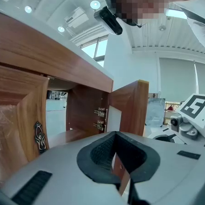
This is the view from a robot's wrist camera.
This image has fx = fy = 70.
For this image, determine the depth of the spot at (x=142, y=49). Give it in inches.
The depth is 88.6 in.
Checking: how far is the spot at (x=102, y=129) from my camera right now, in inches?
Depth: 16.6 in.
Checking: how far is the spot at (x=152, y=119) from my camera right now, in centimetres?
183.2 cm, roughly.
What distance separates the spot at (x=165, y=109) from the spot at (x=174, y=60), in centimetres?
It comes to 234.2 cm.
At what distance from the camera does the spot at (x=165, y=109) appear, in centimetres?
About 200.7 cm from the camera.
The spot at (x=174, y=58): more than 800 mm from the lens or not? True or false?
True.
